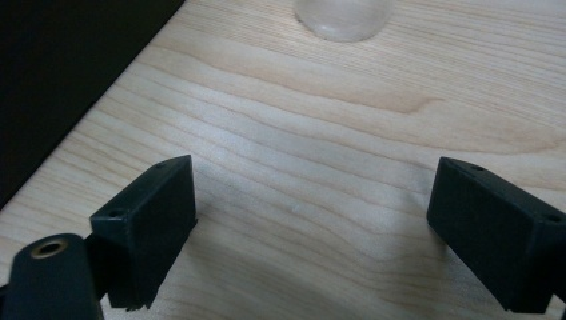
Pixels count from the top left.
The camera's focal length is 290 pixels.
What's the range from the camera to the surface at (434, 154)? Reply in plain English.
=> From the viewpoint of this photo, the surface at (434, 154) is 4.4 inches away.
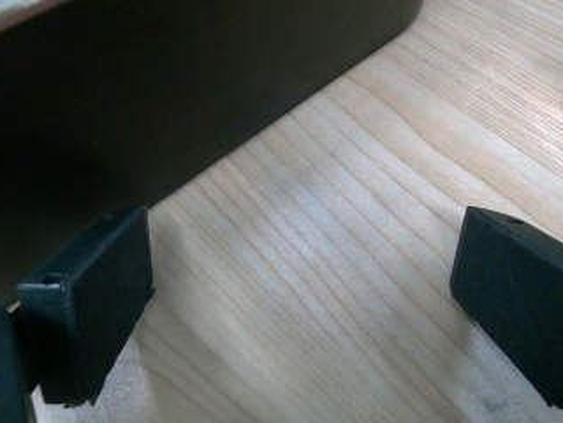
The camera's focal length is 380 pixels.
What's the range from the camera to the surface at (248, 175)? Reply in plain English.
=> From the viewpoint of this photo, the surface at (248, 175) is 4.6 inches away.
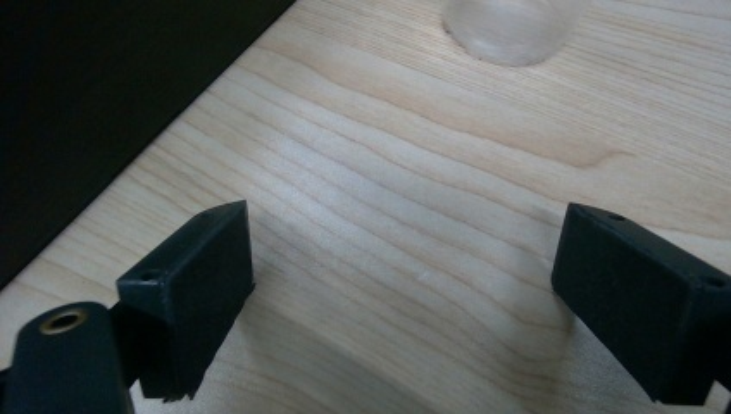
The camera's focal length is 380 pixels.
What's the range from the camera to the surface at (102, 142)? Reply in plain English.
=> From the viewpoint of this photo, the surface at (102, 142) is 4.1 inches away.
